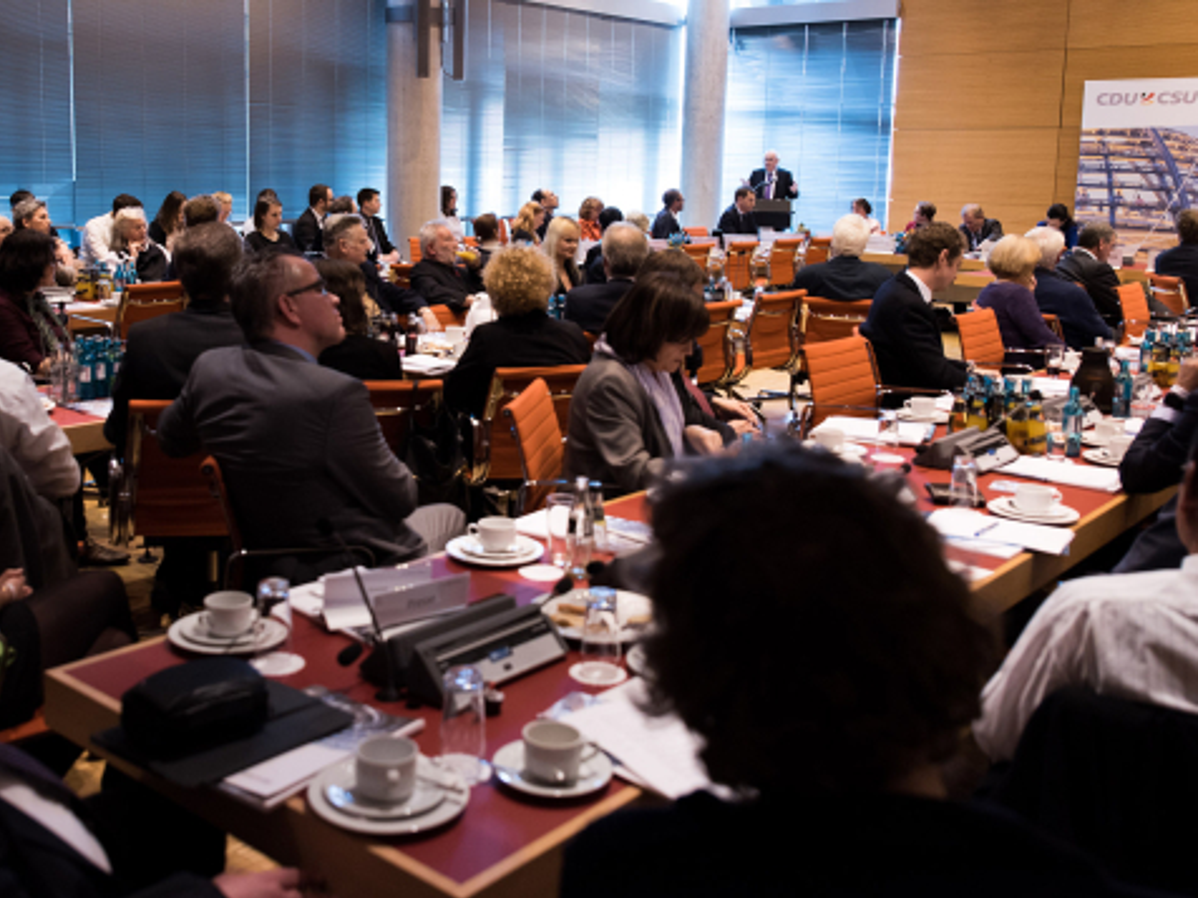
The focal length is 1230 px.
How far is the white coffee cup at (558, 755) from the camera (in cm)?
168.6
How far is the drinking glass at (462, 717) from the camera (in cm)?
178.0
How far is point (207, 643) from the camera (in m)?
2.18
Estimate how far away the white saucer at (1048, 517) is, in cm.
319.5
